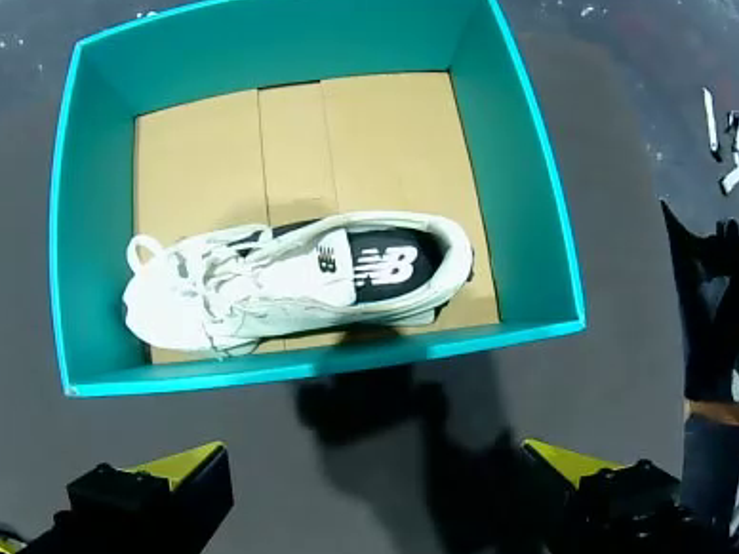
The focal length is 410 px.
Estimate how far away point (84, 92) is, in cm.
24.4
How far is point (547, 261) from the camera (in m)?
0.285
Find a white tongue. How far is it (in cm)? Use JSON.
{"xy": [317, 275], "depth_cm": 27.2}
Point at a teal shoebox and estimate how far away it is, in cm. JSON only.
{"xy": [282, 37], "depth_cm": 30.3}
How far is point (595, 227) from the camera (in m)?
0.413
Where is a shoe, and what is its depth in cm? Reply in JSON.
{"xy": [227, 290], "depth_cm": 27.8}
